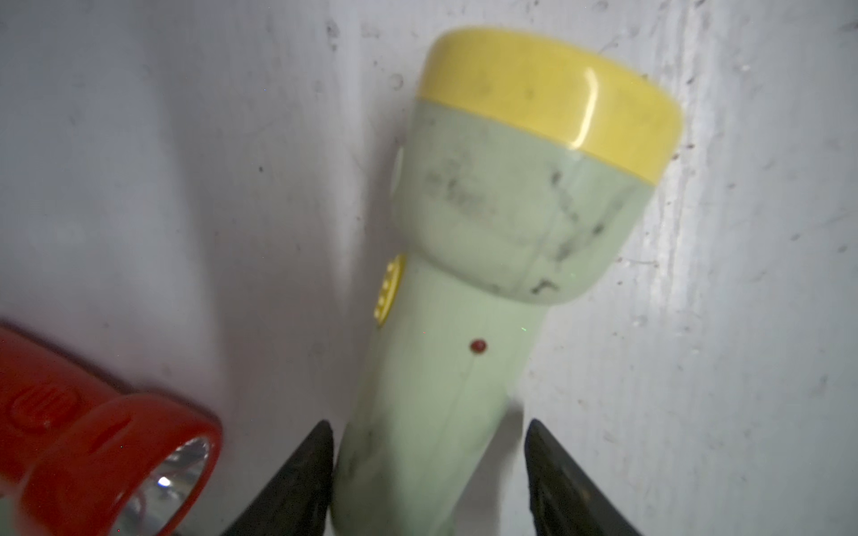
<question>Give me the side offset to the flashlight seen at <108, 458>, measured from the fingertips.</question>
<answer>Left 0.09 metres</answer>
